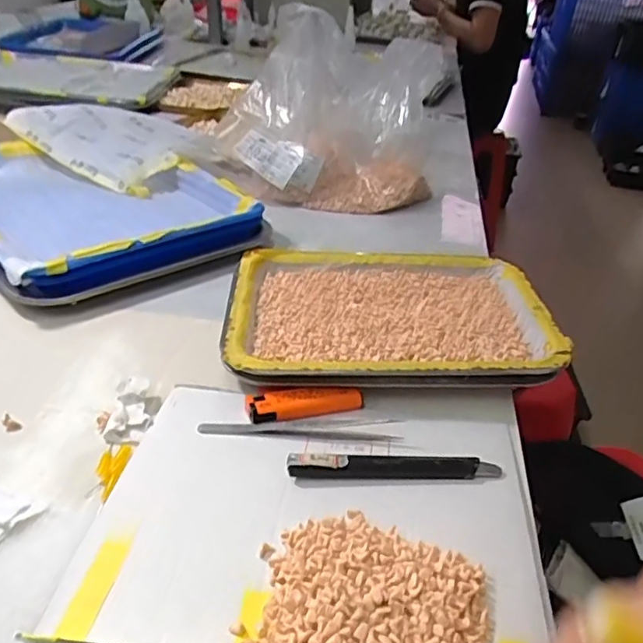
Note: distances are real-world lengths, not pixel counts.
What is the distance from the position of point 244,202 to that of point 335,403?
30.2 cm

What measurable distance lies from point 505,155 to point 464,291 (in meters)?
2.290

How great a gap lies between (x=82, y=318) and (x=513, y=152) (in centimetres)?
245.7

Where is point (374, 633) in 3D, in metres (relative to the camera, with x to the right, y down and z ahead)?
(0.024, 0.143, 0.252)

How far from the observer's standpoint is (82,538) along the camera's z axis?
0.315 meters

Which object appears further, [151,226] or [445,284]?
[151,226]

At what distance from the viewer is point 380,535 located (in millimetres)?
301

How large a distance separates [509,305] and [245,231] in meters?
0.271

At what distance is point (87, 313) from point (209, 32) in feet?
3.669

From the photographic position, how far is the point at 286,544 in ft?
1.002

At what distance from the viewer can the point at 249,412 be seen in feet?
1.291

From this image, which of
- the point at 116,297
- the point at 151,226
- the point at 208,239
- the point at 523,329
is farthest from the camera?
the point at 151,226

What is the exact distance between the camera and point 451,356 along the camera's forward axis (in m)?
0.435

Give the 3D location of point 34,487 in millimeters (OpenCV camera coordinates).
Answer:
(-167, 98, 341)

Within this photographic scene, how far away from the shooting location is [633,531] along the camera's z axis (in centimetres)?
55.9

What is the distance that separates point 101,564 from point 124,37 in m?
1.278

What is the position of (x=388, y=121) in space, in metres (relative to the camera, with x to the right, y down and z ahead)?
(0.080, -0.232, 0.711)

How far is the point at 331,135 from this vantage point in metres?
0.716

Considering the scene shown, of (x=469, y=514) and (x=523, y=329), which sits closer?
(x=469, y=514)

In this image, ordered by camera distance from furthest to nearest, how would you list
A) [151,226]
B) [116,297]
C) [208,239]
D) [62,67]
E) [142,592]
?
[62,67], [151,226], [208,239], [116,297], [142,592]

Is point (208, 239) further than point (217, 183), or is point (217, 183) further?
point (217, 183)

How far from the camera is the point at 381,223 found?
2.371 feet

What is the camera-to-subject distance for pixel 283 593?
10.72 inches
